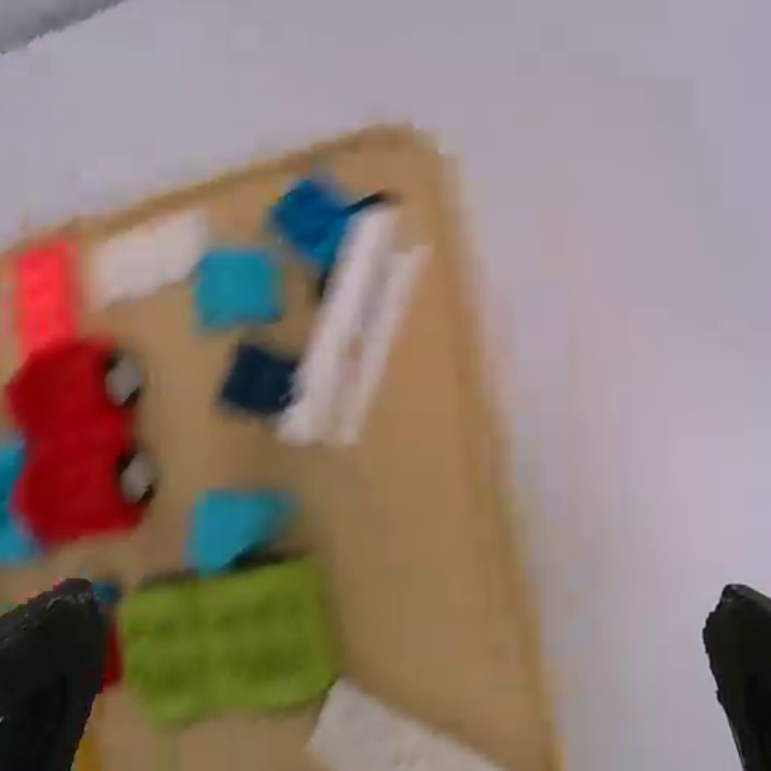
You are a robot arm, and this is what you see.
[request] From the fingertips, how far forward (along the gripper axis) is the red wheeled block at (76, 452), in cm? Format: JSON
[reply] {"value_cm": 18.1}
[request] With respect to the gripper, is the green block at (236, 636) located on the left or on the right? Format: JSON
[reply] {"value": "left"}
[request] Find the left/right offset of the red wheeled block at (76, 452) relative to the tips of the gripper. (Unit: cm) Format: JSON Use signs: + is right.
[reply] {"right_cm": -15.4}
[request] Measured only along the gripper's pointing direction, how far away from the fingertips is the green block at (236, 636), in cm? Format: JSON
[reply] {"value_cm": 11.9}
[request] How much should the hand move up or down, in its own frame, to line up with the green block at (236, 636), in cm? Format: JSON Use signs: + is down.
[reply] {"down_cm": 13.4}
